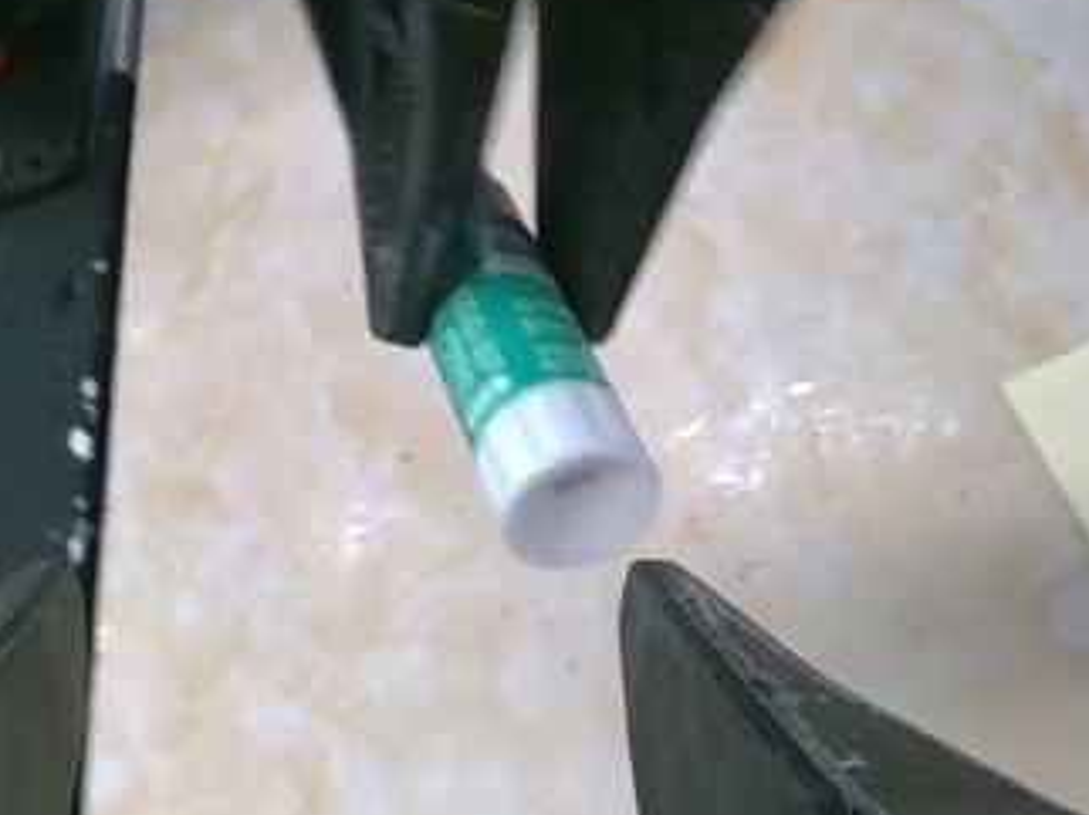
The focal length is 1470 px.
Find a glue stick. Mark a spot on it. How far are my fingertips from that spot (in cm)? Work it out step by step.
Where the fingertips would meet: at (354, 594), depth ≈ 14.9 cm
Glue stick: at (566, 468), depth ≈ 16.4 cm
Ahead = object depth - fingertip depth = 16.4 - 14.9 = 1.5 cm
Right of the fingertips ≈ 2.3 cm
Down from the fingertips ≈ -1.2 cm
Distance = sqrt(ahead^2 + right^2 + down^2) = sqrt(1.5^2 + 2.3^2 + (-1.2)^2) = 3.0 cm
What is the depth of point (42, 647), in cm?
12.6
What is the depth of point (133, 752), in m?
0.383
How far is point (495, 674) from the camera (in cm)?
35.1
